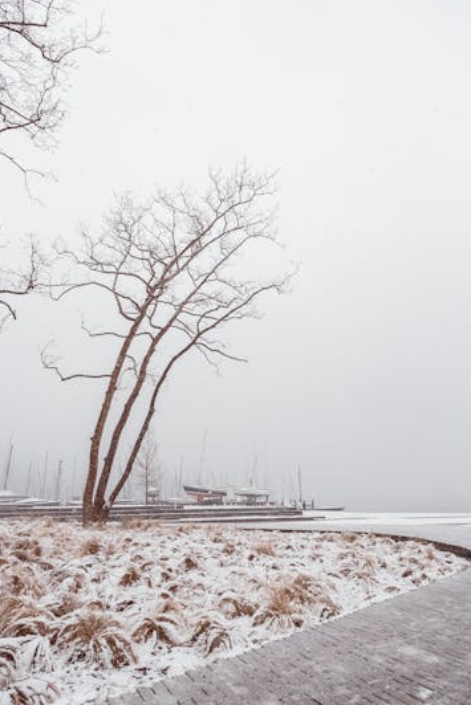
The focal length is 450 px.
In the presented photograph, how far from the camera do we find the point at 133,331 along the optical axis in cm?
1334

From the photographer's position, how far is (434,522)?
17.7 m

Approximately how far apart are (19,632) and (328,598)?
275 centimetres

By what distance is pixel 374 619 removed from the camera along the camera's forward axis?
3835 millimetres

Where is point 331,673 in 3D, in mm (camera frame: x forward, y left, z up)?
(2682, -552, -1866)

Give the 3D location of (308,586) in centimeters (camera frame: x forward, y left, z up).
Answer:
(488, -77, -249)

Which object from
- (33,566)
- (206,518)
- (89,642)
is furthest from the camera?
(206,518)

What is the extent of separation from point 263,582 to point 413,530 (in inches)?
333

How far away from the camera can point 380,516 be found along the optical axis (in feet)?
74.4

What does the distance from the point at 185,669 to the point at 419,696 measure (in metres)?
1.45

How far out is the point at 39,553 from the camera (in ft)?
20.8

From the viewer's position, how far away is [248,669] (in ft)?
9.15

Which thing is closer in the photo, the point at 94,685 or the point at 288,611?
the point at 94,685

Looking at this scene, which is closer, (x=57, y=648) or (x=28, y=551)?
(x=57, y=648)

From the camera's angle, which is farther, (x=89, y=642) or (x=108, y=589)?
(x=108, y=589)

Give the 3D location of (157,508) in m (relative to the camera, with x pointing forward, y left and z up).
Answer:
(21.98, 3.80, -7.54)

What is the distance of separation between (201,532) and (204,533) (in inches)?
14.2

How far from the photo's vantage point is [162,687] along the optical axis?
2594mm

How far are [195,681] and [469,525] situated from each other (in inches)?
621

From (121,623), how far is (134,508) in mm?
19649

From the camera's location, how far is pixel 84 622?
11.1ft

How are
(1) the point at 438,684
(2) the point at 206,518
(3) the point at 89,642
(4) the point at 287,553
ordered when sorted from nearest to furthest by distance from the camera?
1. (1) the point at 438,684
2. (3) the point at 89,642
3. (4) the point at 287,553
4. (2) the point at 206,518

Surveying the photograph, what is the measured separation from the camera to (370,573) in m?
5.92
